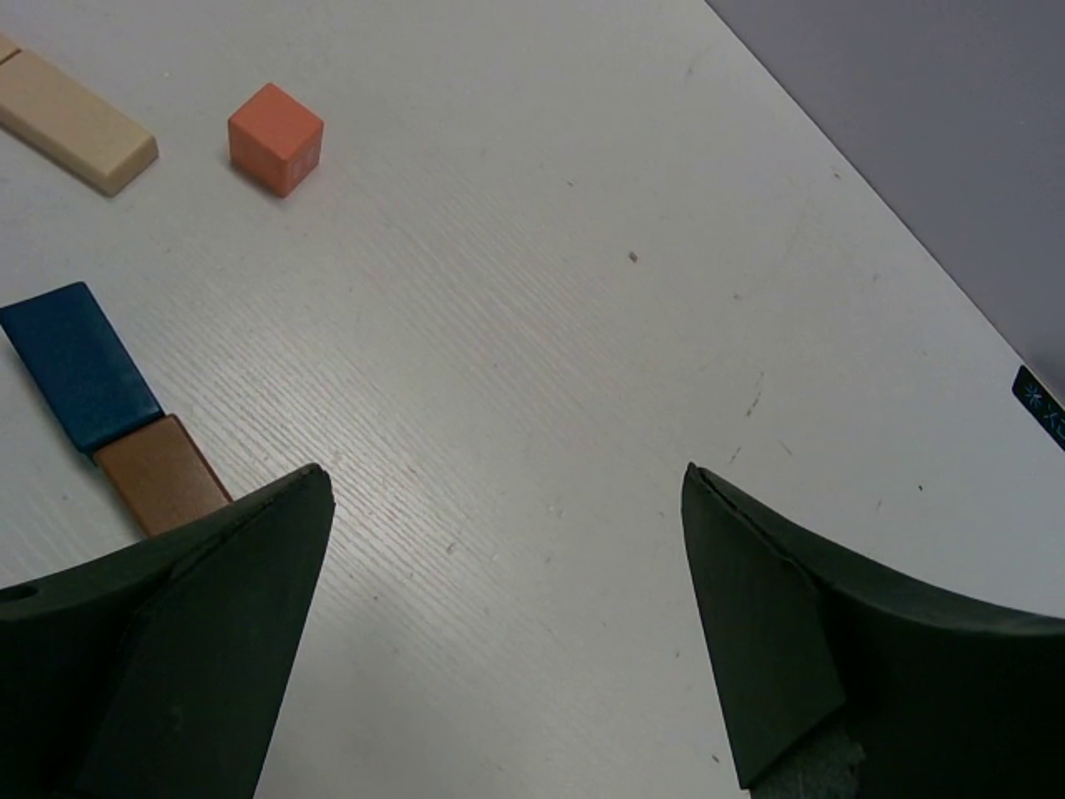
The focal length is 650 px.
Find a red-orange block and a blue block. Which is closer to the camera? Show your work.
Red-orange block: at (275, 137), depth ≈ 28.3 cm
Blue block: at (97, 395), depth ≈ 23.2 cm
Depths: 23.2 < 28.3
Answer: blue block
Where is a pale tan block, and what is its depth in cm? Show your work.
Pixel: (45, 107)
Edges: (48, 155), (90, 92)
Size in pixels = sqrt((90 - 48)^2 + (155 - 92)^2) = 76 px
Physical size ≈ 3.2 cm
Distance = focal length * physical size / size in pixels = 650 * 3.2 / 76 = 27.4 cm
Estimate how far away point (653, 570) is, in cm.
32.8
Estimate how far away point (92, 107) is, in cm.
27.1
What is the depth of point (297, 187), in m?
0.311
